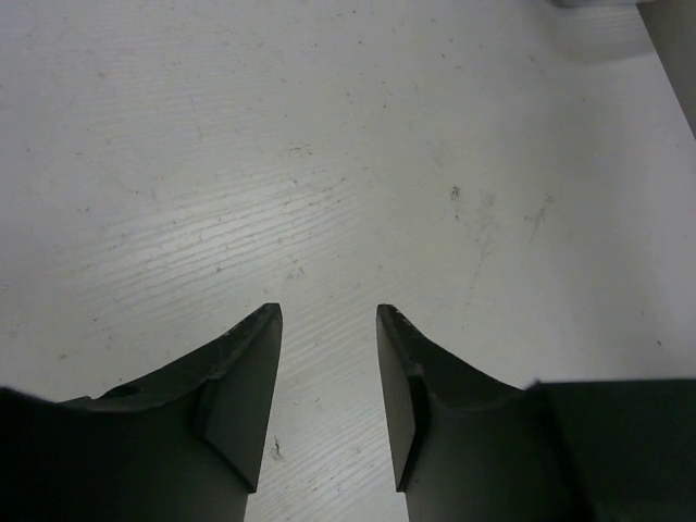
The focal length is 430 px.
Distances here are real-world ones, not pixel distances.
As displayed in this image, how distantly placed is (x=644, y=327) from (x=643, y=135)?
7.99 inches

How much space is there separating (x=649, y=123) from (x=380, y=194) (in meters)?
0.360

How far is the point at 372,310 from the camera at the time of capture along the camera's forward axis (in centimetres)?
24.8

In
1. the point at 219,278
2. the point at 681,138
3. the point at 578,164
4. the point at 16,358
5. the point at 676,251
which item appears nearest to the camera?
the point at 16,358

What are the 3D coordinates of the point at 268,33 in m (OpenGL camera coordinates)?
(-0.043, 0.141, -0.253)

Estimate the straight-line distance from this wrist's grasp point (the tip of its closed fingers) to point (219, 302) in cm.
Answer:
8.2

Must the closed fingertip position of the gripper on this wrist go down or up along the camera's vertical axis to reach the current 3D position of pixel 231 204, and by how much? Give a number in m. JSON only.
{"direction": "up", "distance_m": 0.049}

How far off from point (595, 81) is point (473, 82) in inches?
6.66

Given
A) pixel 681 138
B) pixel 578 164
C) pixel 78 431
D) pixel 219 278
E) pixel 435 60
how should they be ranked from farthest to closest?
pixel 681 138
pixel 578 164
pixel 435 60
pixel 219 278
pixel 78 431

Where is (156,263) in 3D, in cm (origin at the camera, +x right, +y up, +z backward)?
(-8.7, 0.2, -20.0)

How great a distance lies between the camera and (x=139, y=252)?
0.198 meters

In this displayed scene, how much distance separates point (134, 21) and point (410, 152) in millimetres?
176

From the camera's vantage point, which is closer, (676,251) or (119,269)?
(119,269)

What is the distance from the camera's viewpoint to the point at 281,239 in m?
0.231

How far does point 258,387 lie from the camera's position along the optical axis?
0.358 feet

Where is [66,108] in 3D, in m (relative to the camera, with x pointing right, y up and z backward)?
(-0.128, 0.074, -0.196)

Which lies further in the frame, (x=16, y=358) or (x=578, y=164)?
(x=578, y=164)

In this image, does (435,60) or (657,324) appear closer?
(435,60)

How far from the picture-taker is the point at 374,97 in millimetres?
280

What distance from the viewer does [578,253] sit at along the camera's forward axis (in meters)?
0.342

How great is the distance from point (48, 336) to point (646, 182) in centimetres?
49.7

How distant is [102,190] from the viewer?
0.643 feet

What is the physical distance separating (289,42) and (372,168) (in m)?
0.091

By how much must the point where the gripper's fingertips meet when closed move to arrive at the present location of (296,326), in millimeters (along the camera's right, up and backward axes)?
(-18, -15, -76)

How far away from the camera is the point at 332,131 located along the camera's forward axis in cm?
26.0

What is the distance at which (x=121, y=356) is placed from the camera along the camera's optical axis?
0.187 metres

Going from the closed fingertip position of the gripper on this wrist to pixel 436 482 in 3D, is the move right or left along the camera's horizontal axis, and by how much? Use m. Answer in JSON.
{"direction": "right", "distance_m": 0.019}
